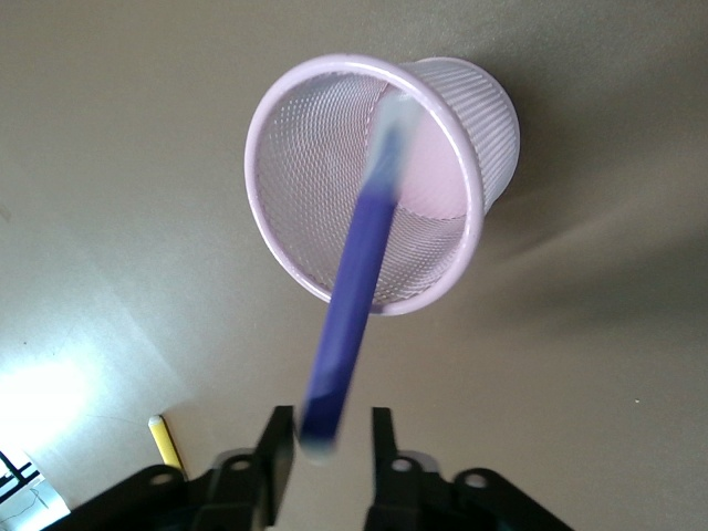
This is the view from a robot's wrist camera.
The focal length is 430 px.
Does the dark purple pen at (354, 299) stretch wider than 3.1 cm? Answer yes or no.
No.

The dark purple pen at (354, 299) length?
Around 12.7 cm long.

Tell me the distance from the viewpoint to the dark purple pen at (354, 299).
About 14.1 cm from the camera.

